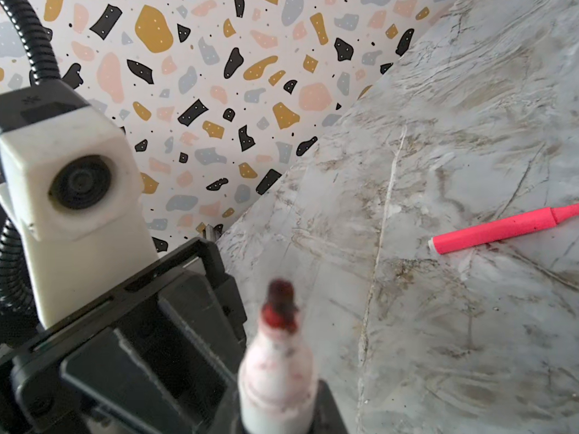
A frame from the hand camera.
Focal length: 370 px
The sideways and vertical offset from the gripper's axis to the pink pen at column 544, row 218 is 21.1 cm to the right and 6.1 cm down.
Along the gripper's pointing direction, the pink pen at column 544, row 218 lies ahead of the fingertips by 18.4 cm.
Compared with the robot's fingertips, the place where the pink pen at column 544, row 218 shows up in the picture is higher.
